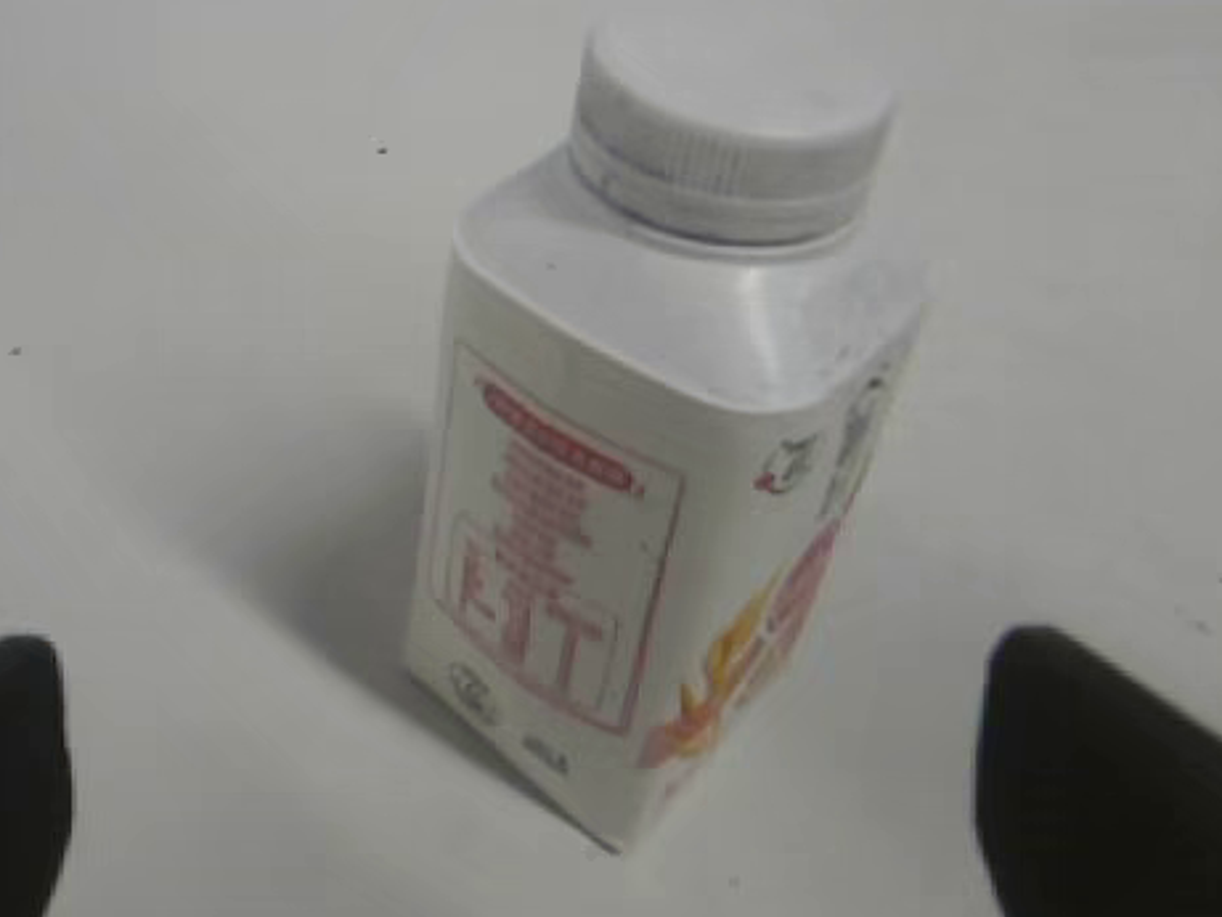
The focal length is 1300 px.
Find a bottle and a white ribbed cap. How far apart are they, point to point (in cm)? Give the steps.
Bottle: at (682, 322), depth ~ 17.2 cm
White ribbed cap: at (717, 128), depth ~ 16.7 cm
Difference across the image ~ 2.5 cm
Depth difference = 17.2 - 16.7 = 0.5 cm
Straight-line distance = sqrt(difference across the image**2 + depth difference**2) = sqrt(2.5**2 + 0.5**2) = 2.5 cm
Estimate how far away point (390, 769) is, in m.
0.208
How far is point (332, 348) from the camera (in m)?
0.285
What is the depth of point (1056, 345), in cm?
30.9
